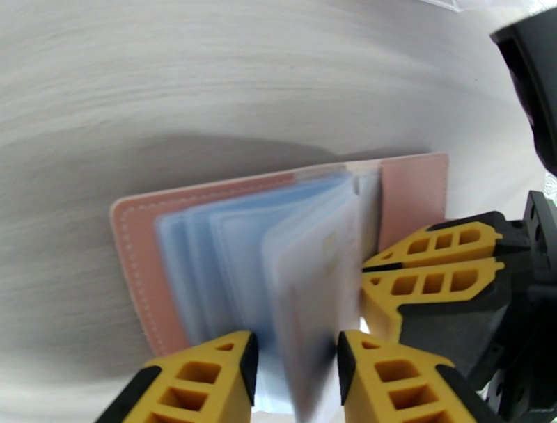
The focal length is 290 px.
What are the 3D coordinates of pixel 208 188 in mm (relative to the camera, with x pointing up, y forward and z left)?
(5, 82, 22)

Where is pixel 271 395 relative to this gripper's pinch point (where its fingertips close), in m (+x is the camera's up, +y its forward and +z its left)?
(-0.020, -0.002, 0.008)

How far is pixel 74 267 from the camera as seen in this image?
0.224 ft

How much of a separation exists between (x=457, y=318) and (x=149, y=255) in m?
0.09

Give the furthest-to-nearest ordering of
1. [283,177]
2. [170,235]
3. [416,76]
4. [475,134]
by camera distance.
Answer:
[475,134] > [416,76] > [283,177] > [170,235]

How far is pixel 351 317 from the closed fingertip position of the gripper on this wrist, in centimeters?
2.9

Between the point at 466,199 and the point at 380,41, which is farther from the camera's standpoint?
the point at 466,199

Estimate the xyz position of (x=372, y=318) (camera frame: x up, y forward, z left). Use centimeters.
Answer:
(-4.3, 10.2, -3.2)

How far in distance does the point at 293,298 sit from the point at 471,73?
0.20 meters

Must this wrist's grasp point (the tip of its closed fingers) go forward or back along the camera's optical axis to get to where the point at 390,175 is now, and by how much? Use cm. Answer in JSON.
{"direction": "forward", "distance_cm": 3.0}

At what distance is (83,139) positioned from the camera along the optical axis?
0.07m

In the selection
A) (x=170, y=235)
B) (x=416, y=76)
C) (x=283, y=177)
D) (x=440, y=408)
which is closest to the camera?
(x=440, y=408)

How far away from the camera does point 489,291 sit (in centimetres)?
7.0

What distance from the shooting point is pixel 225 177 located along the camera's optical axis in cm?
9.0

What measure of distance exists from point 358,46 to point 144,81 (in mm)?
87

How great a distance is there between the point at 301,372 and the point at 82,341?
0.246 ft

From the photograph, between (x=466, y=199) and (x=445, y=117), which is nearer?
(x=445, y=117)

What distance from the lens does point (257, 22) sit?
3.34 inches

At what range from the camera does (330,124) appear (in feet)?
0.35

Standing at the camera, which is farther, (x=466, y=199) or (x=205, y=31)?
(x=466, y=199)

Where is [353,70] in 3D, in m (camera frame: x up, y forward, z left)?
(0.056, 0.109, -0.027)

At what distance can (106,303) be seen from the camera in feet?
0.25

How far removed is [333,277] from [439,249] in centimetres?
4.9

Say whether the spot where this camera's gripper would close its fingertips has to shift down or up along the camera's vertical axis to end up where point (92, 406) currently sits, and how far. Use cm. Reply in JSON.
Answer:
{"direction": "down", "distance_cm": 3.3}

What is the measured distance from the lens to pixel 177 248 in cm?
7.5

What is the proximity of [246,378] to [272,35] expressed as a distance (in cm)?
11.0

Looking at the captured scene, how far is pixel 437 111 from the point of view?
0.14 m
